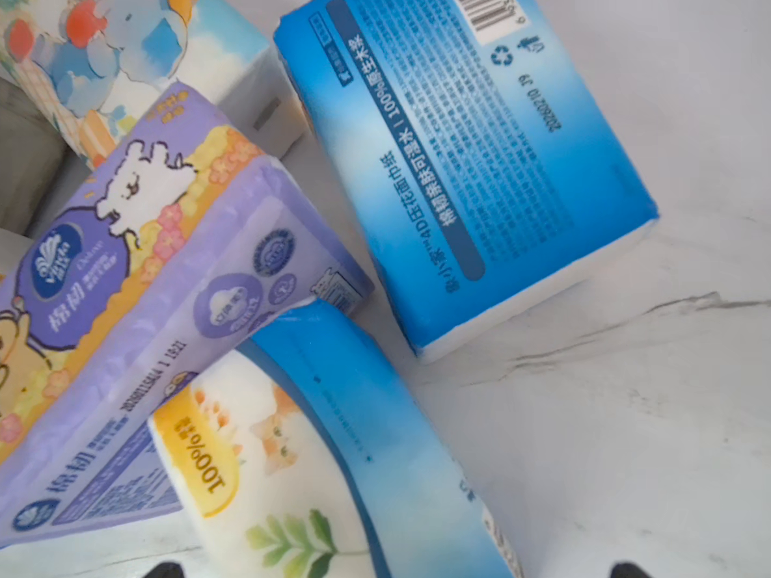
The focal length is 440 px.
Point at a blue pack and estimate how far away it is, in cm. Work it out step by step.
Location: (496, 190)
Endpoints: (347, 193), (574, 69)
Size in the image = √((574 - 347)² + (193 - 69)²) = 259 px
Real size ≈ 8.5 cm
Depth = focal length · real size / size in the image = 440 · 8.5 / 259 = 14.4 cm
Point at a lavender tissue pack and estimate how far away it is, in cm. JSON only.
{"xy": [189, 241], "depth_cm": 11.8}
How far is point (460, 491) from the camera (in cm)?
11.4
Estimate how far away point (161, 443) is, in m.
0.118
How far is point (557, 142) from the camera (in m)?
0.143
